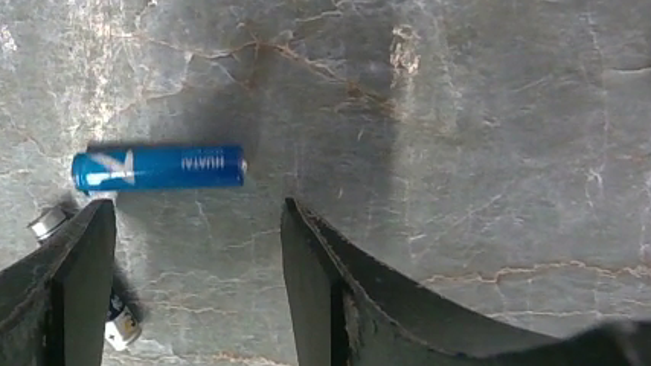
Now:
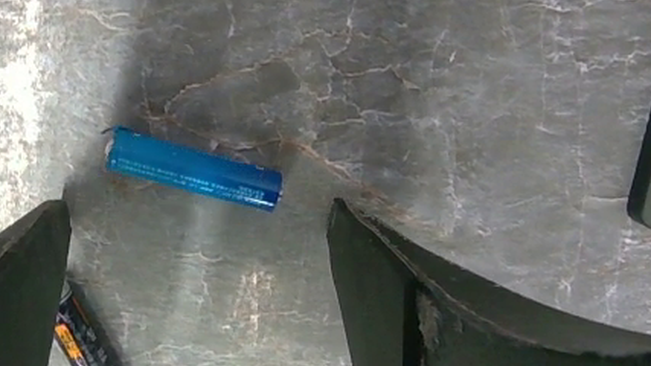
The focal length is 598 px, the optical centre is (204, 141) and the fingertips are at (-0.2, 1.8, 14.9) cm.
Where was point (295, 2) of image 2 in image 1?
out of view
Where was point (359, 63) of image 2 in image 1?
out of view
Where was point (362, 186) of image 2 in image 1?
[348, 84]
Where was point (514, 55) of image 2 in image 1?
out of view
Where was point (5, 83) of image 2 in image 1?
out of view
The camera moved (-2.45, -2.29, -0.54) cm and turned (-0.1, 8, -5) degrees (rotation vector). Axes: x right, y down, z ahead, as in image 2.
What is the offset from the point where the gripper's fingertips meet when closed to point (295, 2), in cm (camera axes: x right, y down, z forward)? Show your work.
Match in image 1: out of view, so can't triangulate
Estimated depth ≈ 13.9 cm
Right of the camera = (x - centre x) * depth / focal length = (295 - 204) * 13.9 / 598 = 2.1 cm
Down from the camera = (y - centre y) * depth / focal length = (2 - 141) * 13.9 / 598 = -3.2 cm
From the fingertips = (right, down, depth) - fingertips = (2.1, -3.2, 13.9) - (-0.2, 1.8, 14.9) = (2.3, -5.0, -1.0) cm
If I closed now, would that point be between the fingertips? no
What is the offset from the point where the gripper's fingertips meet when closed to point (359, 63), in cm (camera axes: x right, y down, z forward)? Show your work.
Match in image 1: out of view, so can't triangulate
Estimated depth ≈ 14.2 cm
Right of the camera = (x - centre x) * depth / focal length = (359 - 204) * 14.2 / 598 = 3.7 cm
Down from the camera = (y - centre y) * depth / focal length = (63 - 141) * 14.2 / 598 = -1.9 cm
From the fingertips = (right, down, depth) - fingertips = (3.7, -1.9, 14.2) - (-0.2, 1.8, 14.9) = (3.9, -3.7, -0.7) cm
If I closed now, would that point be between the fingertips? no
